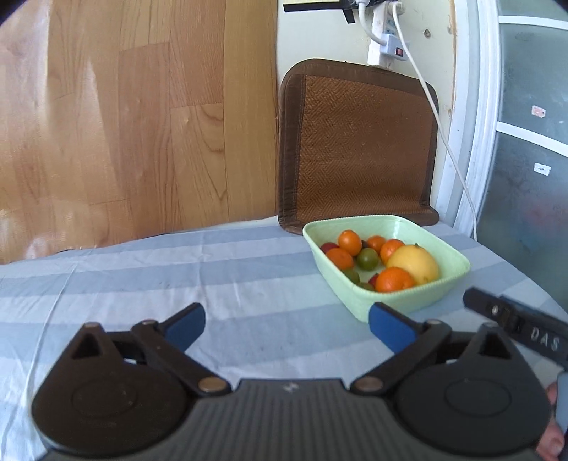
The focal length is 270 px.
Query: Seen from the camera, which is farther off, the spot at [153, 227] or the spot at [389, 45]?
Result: the spot at [153, 227]
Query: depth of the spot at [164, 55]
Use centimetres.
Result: 30.6 cm
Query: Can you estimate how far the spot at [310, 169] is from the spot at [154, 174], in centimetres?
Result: 27.6 cm
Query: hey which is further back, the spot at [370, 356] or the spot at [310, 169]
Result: the spot at [310, 169]
